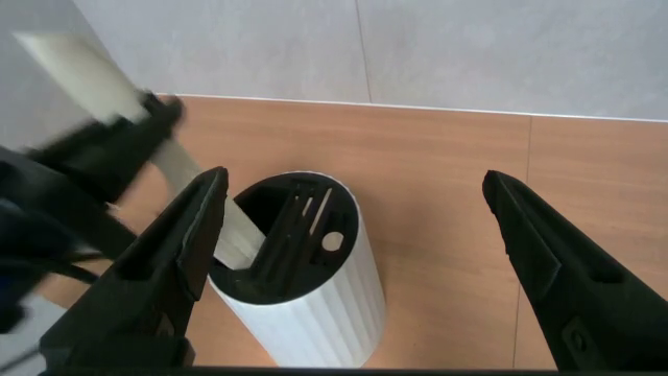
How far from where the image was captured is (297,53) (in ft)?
2.319

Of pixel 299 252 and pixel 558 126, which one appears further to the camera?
pixel 558 126

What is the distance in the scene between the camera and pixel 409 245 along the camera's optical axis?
50.9cm

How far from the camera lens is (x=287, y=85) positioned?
2.573ft

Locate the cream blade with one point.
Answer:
(232, 235)

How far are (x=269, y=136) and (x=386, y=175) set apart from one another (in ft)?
1.034

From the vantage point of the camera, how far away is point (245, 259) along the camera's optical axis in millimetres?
294

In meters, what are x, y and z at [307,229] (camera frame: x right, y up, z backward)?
(-0.022, -0.037, -0.307)

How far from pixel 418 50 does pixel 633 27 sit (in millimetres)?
296

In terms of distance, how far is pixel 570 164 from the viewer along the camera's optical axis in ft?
1.766

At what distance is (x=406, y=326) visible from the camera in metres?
0.424

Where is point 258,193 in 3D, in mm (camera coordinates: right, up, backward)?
(-73, -5, -337)

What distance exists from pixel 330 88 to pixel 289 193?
46.5cm

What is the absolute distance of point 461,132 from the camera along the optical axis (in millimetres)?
635

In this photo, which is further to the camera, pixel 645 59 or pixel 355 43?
pixel 355 43

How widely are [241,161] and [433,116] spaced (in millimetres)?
425

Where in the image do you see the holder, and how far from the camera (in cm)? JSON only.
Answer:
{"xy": [325, 303], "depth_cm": 28.0}

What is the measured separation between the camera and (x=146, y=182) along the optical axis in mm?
782

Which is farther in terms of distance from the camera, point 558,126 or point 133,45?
point 133,45
